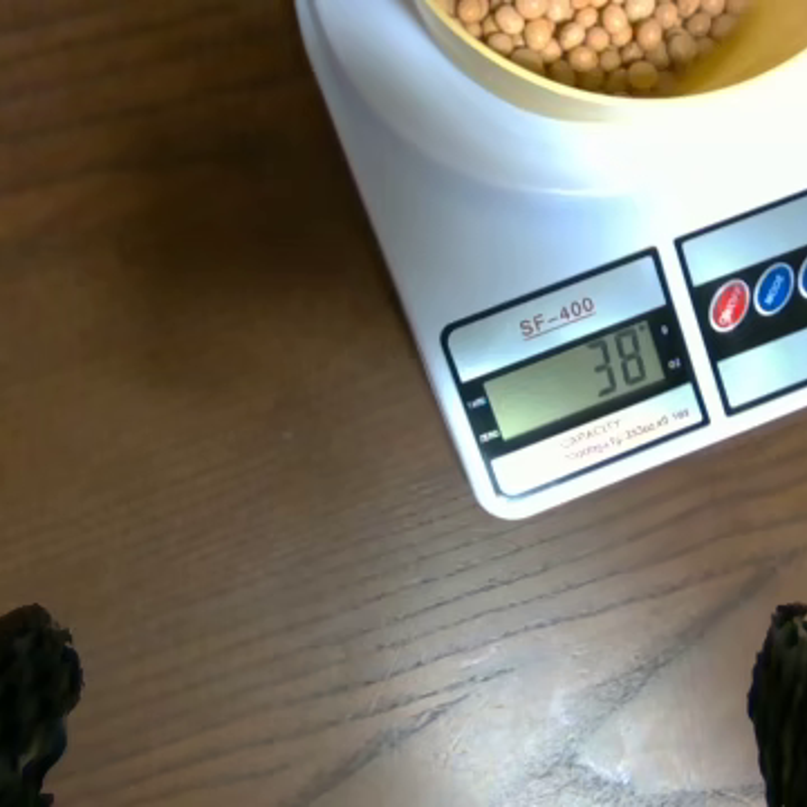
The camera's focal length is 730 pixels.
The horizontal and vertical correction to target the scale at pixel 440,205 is 1 cm right and 3 cm up.
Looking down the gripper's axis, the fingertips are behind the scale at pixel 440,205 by 14 cm.
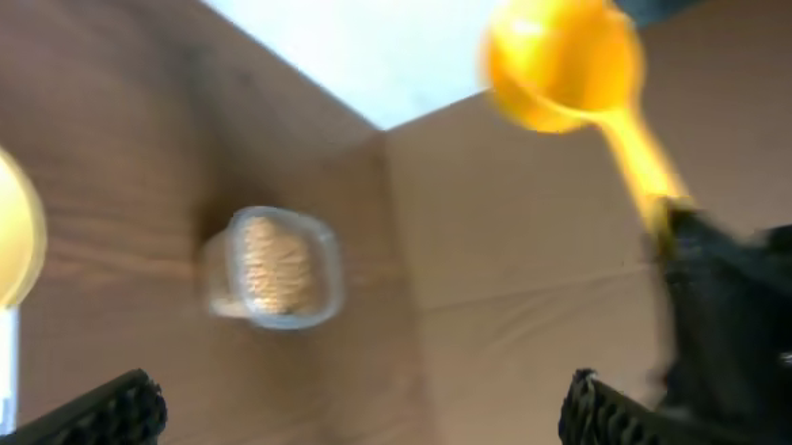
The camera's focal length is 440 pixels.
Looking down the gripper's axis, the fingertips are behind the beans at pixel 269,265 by 32 cm.
